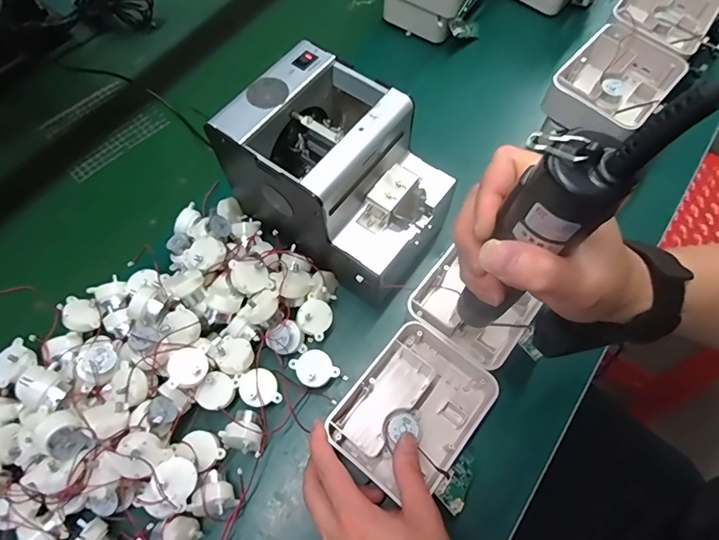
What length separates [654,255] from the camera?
0.268 metres

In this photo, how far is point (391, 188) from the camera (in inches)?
15.08

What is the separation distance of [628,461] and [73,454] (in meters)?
0.495

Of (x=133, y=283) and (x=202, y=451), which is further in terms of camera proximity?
(x=133, y=283)

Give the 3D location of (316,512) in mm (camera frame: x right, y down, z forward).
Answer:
(-31, 178, 328)

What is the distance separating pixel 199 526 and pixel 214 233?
255mm

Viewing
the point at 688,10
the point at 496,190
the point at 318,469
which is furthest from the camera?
the point at 688,10

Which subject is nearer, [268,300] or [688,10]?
[268,300]

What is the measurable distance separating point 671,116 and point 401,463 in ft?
0.933

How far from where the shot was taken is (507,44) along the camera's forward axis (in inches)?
23.82

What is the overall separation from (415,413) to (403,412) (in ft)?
0.076

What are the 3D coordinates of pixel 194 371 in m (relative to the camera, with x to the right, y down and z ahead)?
(-0.139, 0.086, 0.379)

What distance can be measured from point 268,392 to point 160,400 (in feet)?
0.289

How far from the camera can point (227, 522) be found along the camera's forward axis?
1.184 feet

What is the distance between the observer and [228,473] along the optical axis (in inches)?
15.12

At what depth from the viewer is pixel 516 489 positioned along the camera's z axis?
1.274 feet

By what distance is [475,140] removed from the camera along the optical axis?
0.593m

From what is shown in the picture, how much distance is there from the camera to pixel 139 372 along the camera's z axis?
0.381 metres

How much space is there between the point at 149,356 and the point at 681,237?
0.817 metres

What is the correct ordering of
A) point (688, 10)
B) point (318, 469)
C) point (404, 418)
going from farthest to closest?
point (688, 10) > point (404, 418) > point (318, 469)

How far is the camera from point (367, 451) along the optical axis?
38.5 centimetres

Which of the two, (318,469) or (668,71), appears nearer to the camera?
(318,469)

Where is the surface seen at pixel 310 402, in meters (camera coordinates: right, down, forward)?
(-0.045, 0.122, 0.413)
